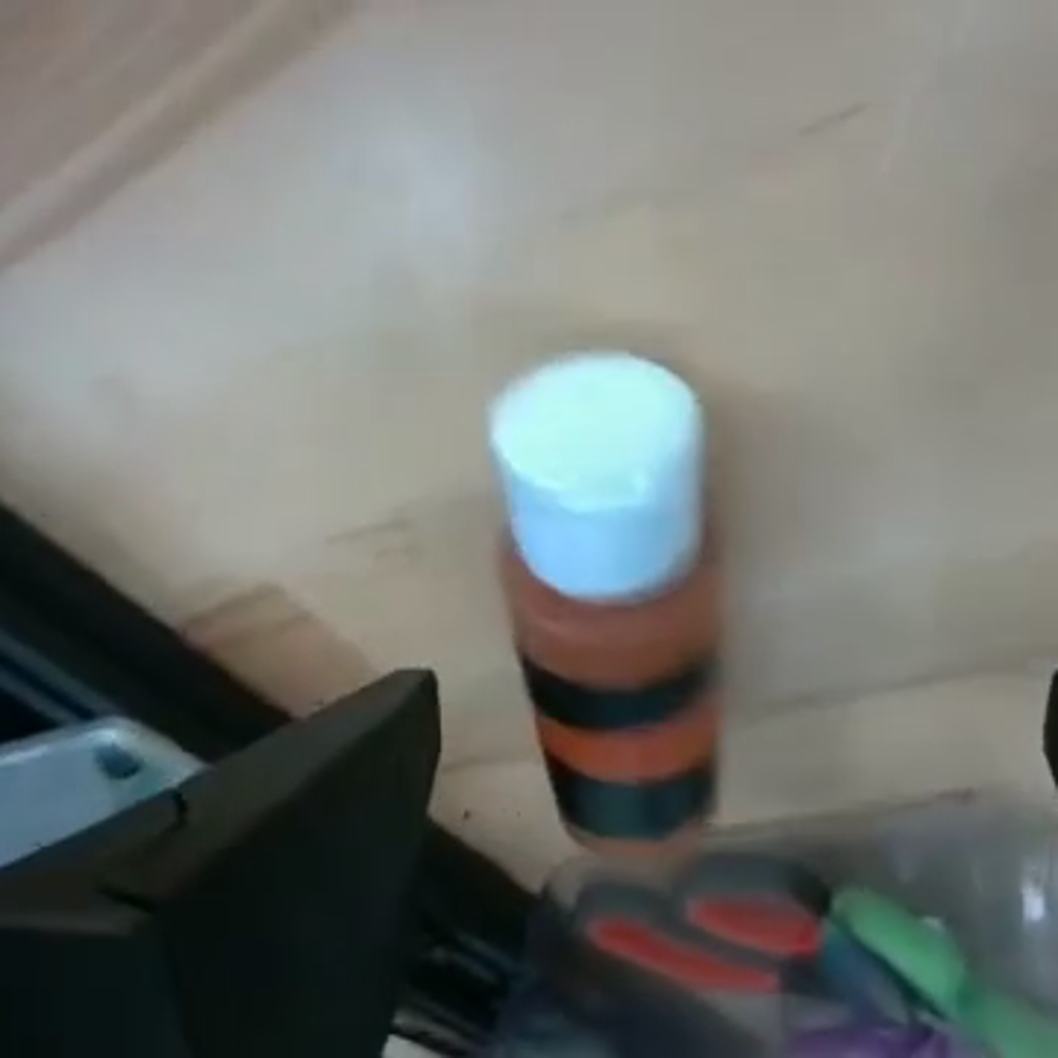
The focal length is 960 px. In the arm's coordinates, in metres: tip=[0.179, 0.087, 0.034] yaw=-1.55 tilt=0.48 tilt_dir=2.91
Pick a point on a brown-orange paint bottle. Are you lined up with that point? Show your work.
Brown-orange paint bottle: at (598, 421)
Spot straight below the gripper: (770, 430)
Offset right in the picture ~ -0.023 m
Offset up in the picture ~ 0.011 m
Picture right, in the arm's axes = (cos(yaw), sin(yaw)) = (cos(-1.55), sin(-1.55)) = (0.021, -1.000)
Picture up, in the arm's axes = (-sin(yaw), cos(yaw)) = (1.000, 0.021)
Move = offset right * picture right + offset up * picture up = -0.023 * (0.021, -1.000) + 0.011 * (1.000, 0.021) = (0.011, 0.023) m
Goal = tip + move = (0.179, 0.087) + (0.011, 0.023) = (0.190, 0.110) m
Length of the move = sqrt(0.011**2 + 0.023**2) = 0.025 m
Lined up (within 0.02 m)? 0.025 >= 0.02, so no
